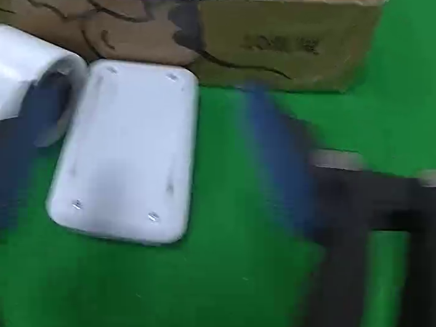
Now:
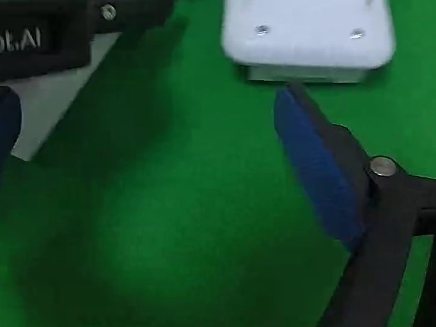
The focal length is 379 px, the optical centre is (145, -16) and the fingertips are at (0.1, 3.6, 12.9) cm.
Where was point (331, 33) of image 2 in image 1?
[130, 213]
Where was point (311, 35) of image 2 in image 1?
[114, 213]
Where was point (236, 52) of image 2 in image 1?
[55, 216]
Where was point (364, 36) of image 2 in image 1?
[159, 219]
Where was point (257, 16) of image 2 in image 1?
[75, 192]
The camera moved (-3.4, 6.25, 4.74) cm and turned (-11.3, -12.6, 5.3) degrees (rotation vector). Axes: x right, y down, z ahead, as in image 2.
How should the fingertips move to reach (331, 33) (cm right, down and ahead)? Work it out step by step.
Match in image 1: (130, 213)
Lens distortion: too large to triangulate
Estimated depth: about 14.0 cm
Right of the camera: about 7.5 cm
Down from the camera: about 2.0 cm
Offset = (right, down, depth) - fingertips = (7.5, 2.0, 14.0) - (0.1, 3.6, 12.9) = (7.4, -1.6, 1.1) cm
If I closed now, would that point be between the fingertips? no
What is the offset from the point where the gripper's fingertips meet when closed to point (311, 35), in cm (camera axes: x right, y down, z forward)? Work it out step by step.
Match in image 1: (114, 213)
Lens distortion: too large to triangulate
Estimated depth: about 14.3 cm
Right of the camera: about 6.8 cm
Down from the camera: about 2.1 cm
Offset = (right, down, depth) - fingertips = (6.8, 2.1, 14.3) - (0.1, 3.6, 12.9) = (6.7, -1.5, 1.4) cm
If I closed now, would that point be between the fingertips? no
